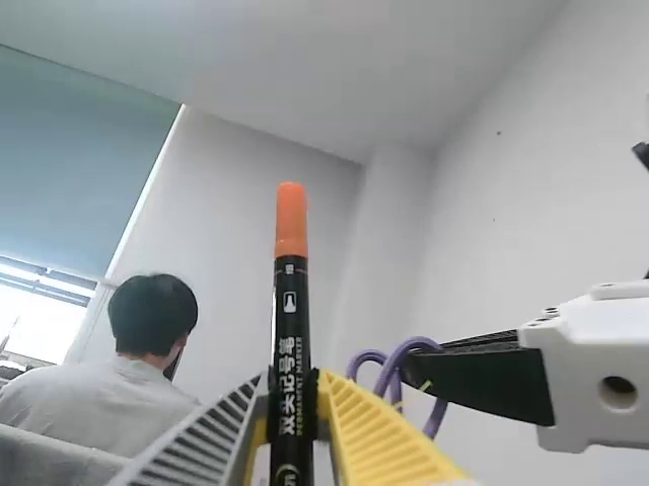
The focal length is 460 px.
<question>What's the range from the camera to the point at column 616, row 368?</question>
<answer>16.0 centimeters</answer>
<question>the depth at the point at column 466, row 380?</question>
<answer>19.7 centimeters</answer>
<question>How far does the camera sit from the point at column 537, row 385?</question>
<answer>17.7 centimeters</answer>
<question>Between the point at column 566, row 371 and the point at column 466, row 380, how far is it?</question>
<answer>4.0 centimeters</answer>
<question>How far off is the point at column 566, row 371 from whoever took this picture?</question>
<answer>17.1 centimeters</answer>
